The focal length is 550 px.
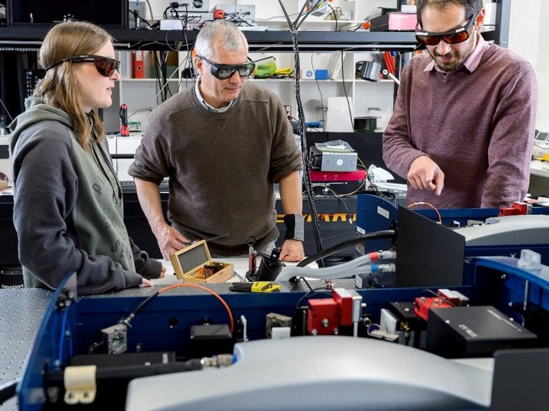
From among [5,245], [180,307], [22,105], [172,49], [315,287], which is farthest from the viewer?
[22,105]

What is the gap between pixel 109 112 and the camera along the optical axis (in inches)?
188

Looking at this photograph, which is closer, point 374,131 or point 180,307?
point 180,307

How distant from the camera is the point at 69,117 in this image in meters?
1.38

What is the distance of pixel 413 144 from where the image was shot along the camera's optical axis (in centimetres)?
190

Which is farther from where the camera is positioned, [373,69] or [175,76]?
[175,76]

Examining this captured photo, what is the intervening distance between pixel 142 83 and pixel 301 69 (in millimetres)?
1559

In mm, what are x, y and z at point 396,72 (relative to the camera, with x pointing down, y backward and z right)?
(-1214, -5059, 1116)

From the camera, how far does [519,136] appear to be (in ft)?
5.29

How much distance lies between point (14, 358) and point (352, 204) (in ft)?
7.92

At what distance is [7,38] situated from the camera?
261 centimetres

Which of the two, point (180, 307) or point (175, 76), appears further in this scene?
point (175, 76)

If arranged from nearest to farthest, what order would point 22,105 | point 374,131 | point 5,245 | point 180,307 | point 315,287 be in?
point 180,307 < point 315,287 < point 5,245 < point 22,105 < point 374,131

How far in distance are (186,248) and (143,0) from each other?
354cm

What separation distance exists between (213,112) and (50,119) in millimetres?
754

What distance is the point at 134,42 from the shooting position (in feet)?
8.95

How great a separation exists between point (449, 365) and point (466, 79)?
1298 millimetres

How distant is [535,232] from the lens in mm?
1156

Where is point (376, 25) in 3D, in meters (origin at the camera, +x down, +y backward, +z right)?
(-0.95, -2.92, 0.54)

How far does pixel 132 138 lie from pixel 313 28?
2.46 metres

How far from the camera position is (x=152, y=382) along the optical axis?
0.60 meters

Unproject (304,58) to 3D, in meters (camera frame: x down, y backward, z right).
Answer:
(-1.47, -5.53, 0.30)

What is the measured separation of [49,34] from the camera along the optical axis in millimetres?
1441
